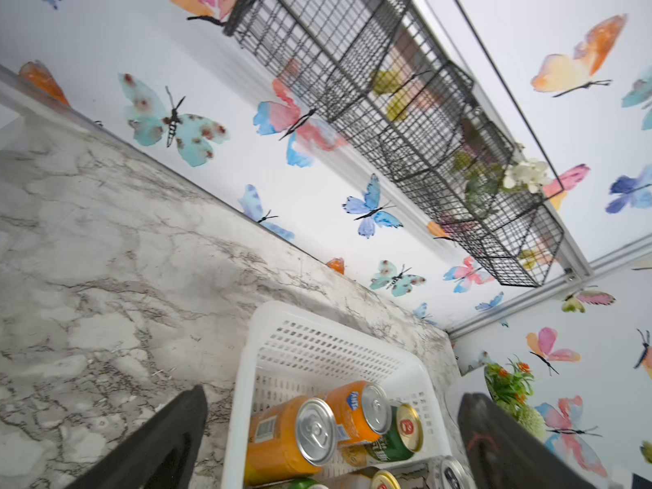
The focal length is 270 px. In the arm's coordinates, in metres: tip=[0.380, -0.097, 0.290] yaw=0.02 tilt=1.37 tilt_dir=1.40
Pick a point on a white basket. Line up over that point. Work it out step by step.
White basket: at (304, 355)
Spot straight below the gripper: below the image
Error right in the image ~ 0.146 m
Error up in the image ~ 0.150 m
Image right, in the arm's axes = (cos(yaw), sin(yaw)) = (cos(0.02), sin(0.02)) = (1.000, 0.020)
Image up, in the arm's axes = (-sin(yaw), cos(yaw)) = (-0.020, 1.000)
Move = error right * image right + error up * image up = 0.146 * (1.000, 0.020) + 0.150 * (-0.020, 1.000) = (0.143, 0.153) m
Goal = tip + move = (0.380, -0.097) + (0.143, 0.153) = (0.523, 0.056) m
Length of the move = sqrt(0.143**2 + 0.153**2) = 0.209 m
Already lined up (within 0.02 m)? 0.209 >= 0.02, so no
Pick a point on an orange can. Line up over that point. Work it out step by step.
Orange can: at (358, 403)
Spot straight below the gripper: below the image
Error right in the image ~ 0.185 m
Error up in the image ~ 0.085 m
Image right, in the arm's axes = (cos(yaw), sin(yaw)) = (cos(0.02), sin(0.02)) = (1.000, 0.020)
Image up, in the arm's axes = (-sin(yaw), cos(yaw)) = (-0.020, 1.000)
Move = error right * image right + error up * image up = 0.185 * (1.000, 0.020) + 0.085 * (-0.020, 1.000) = (0.183, 0.089) m
Goal = tip + move = (0.380, -0.097) + (0.183, 0.089) = (0.563, -0.008) m
Length of the move = sqrt(0.183**2 + 0.089**2) = 0.203 m
Already lined up (within 0.02 m)? 0.203 >= 0.02, so no
